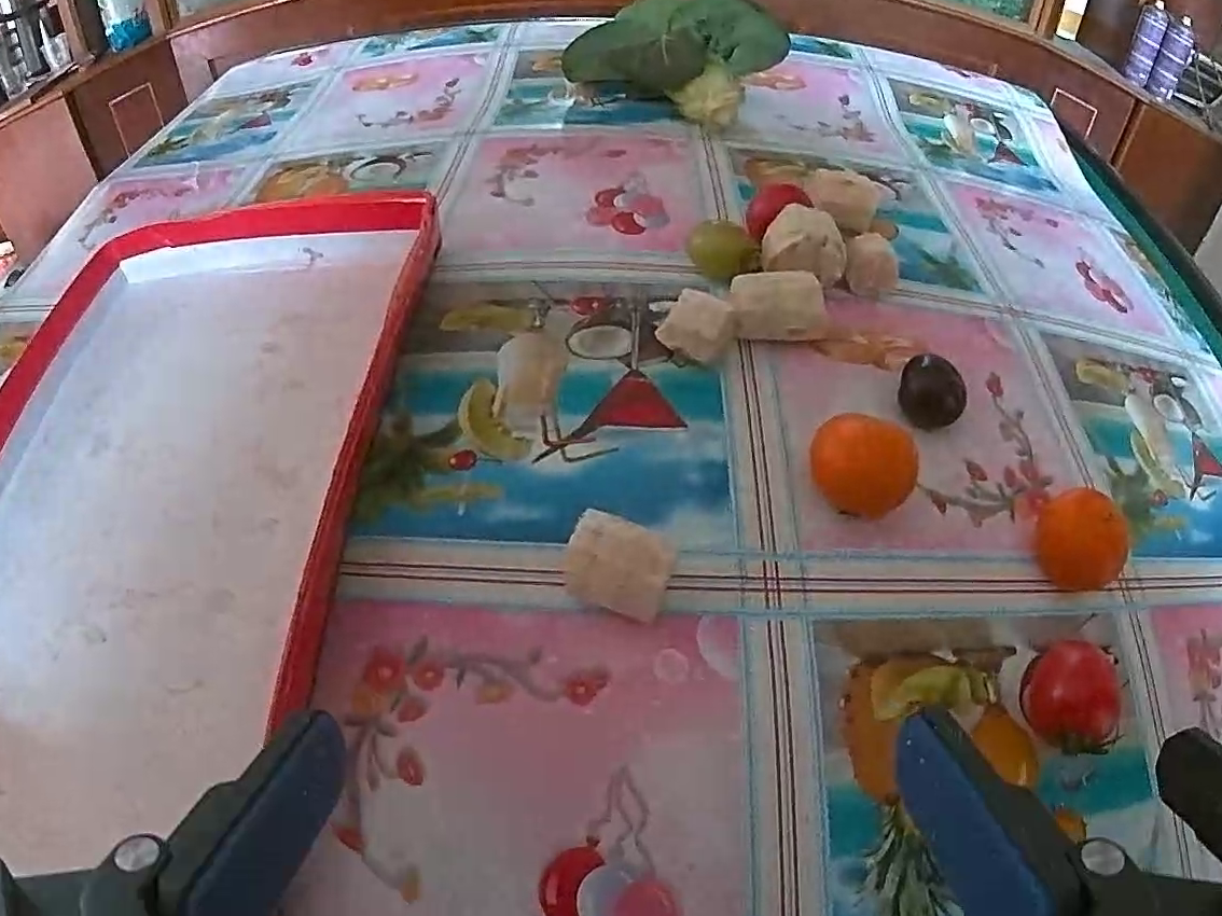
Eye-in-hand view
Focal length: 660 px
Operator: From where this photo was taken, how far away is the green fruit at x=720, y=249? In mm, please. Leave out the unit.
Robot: 252
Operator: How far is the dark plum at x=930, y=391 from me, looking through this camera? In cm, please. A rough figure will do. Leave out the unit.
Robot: 22
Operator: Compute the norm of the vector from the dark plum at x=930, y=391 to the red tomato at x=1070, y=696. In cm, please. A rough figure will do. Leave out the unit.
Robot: 12
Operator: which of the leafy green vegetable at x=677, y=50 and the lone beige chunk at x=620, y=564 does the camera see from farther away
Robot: leafy green vegetable
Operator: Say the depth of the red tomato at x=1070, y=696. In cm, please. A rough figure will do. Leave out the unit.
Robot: 15
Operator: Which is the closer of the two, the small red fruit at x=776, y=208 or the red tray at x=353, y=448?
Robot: red tray
